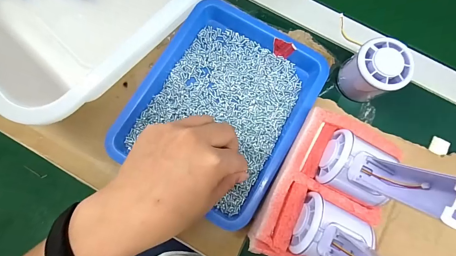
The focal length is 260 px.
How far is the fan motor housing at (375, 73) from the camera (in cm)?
29.5
